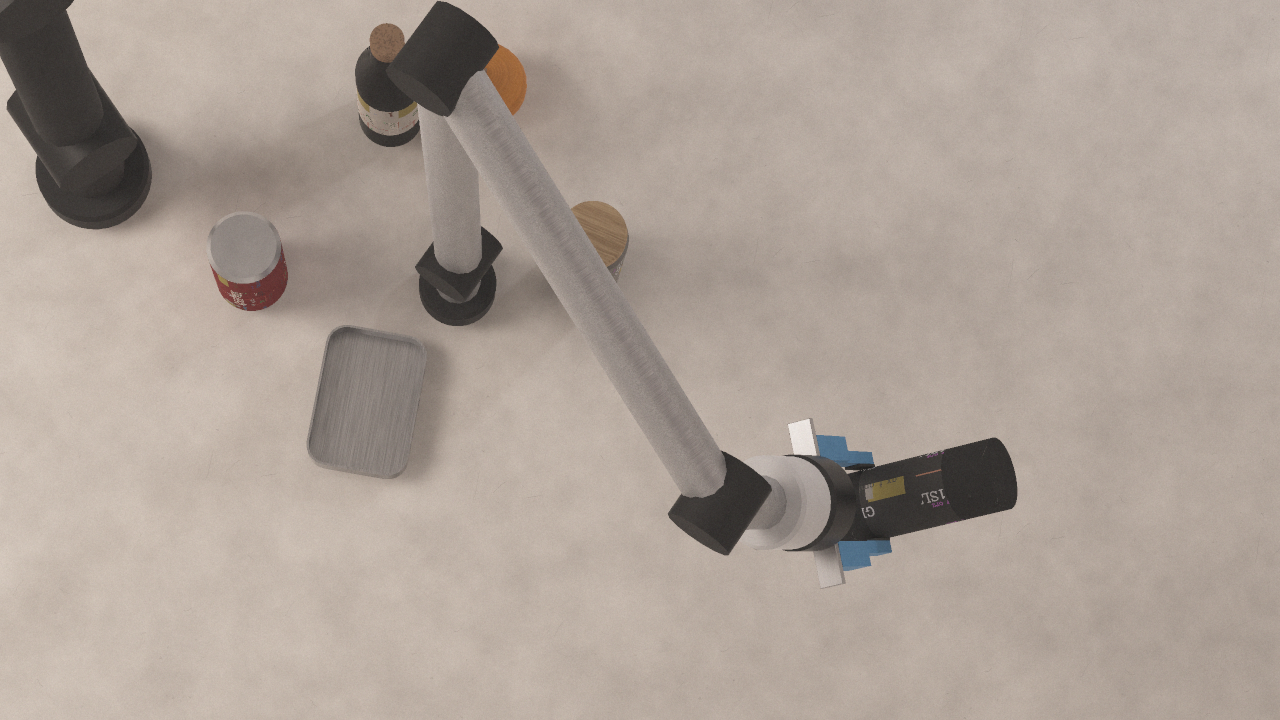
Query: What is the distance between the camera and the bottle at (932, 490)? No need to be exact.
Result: It's about 2.2 m away.
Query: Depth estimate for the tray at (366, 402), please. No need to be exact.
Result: It's about 2.5 m away.
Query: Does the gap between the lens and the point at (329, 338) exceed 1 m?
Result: yes
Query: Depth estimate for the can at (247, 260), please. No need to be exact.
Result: About 2.3 m from the camera.
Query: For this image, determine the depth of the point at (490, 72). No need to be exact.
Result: Estimated at 2.4 m.
